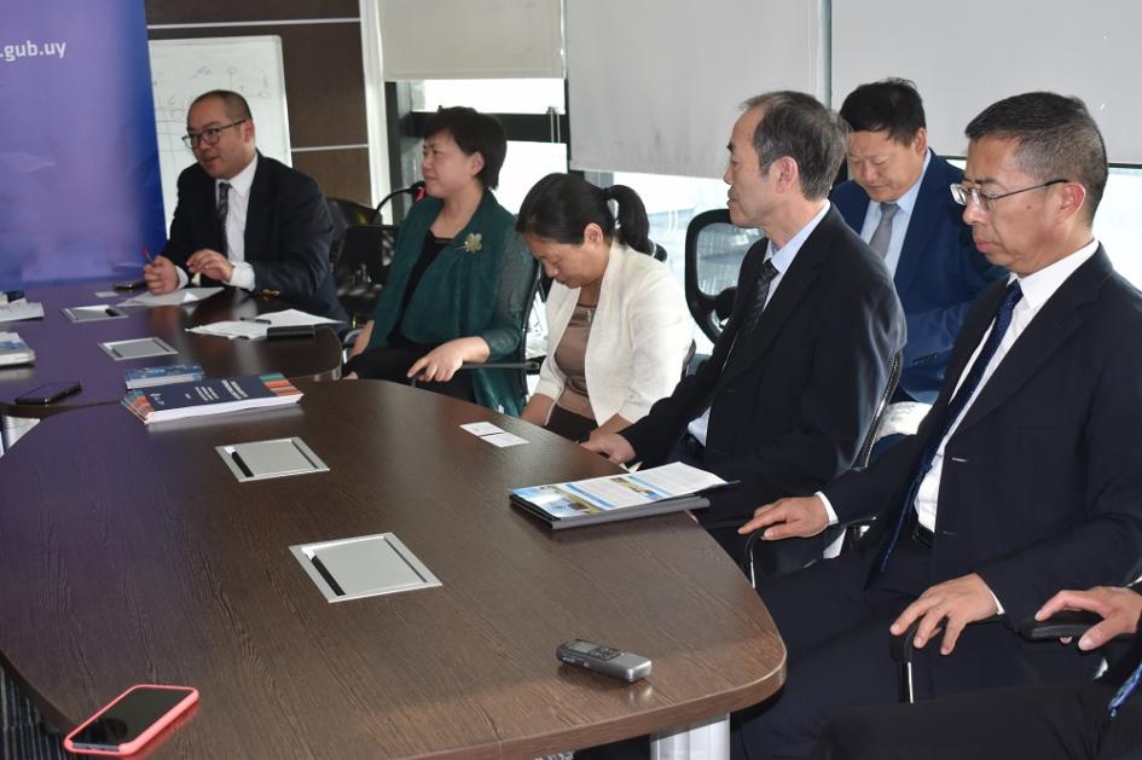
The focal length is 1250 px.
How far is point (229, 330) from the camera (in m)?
3.74
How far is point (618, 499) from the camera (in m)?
2.11
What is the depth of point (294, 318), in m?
3.82
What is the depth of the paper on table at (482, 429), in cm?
266.4
